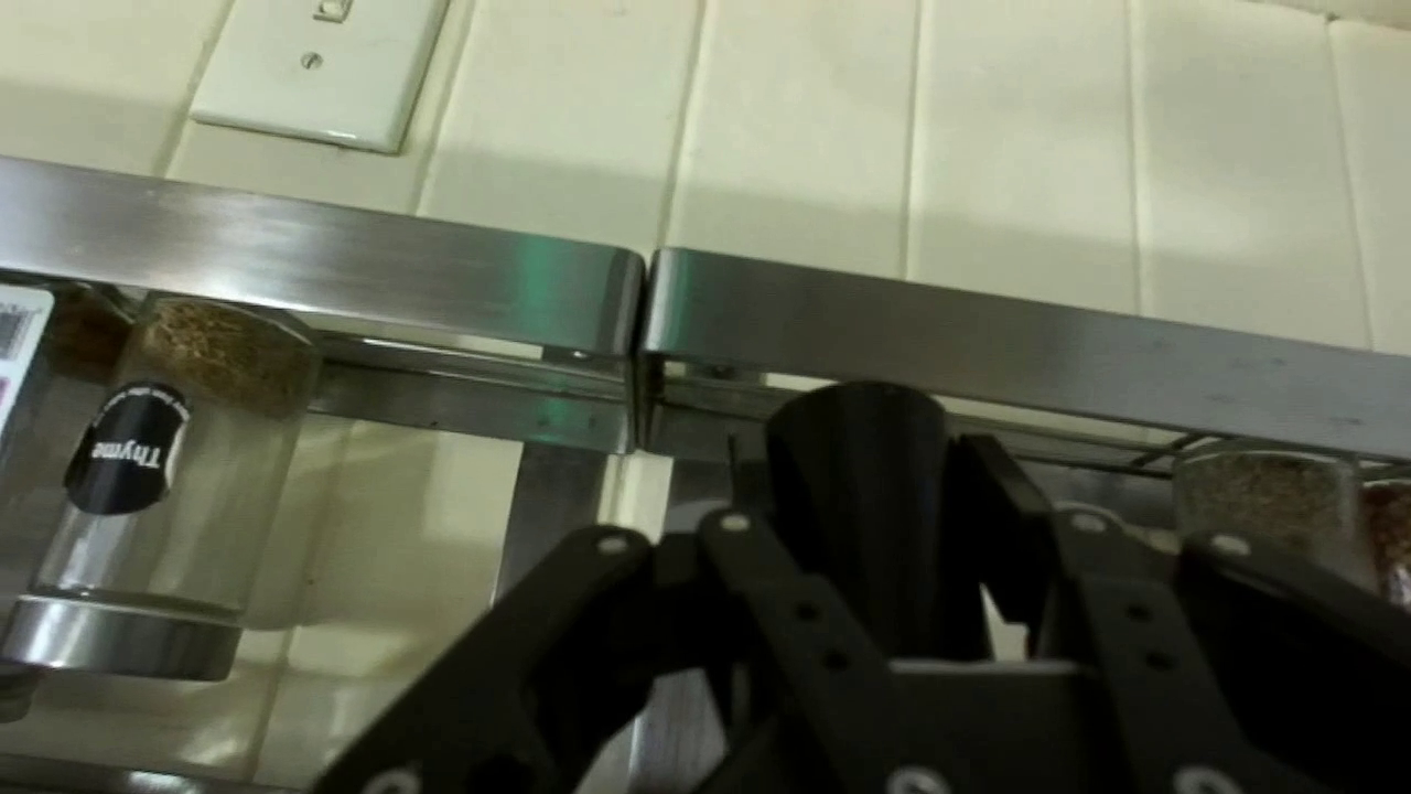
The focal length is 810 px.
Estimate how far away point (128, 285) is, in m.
0.161
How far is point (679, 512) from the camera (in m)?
0.240
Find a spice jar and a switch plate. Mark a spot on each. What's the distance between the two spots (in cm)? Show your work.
Spice jar: at (129, 610), depth ≈ 17.1 cm
Switch plate: at (315, 81), depth ≈ 27.4 cm
Difference across the image ≈ 15.3 cm
Depth difference = 27.4 − 17.1 = 10.3 cm
Total distance = √(difference across the image² + depth difference²) = √(15.3² + 10.3²) = 18.4 cm
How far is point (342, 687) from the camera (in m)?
0.219
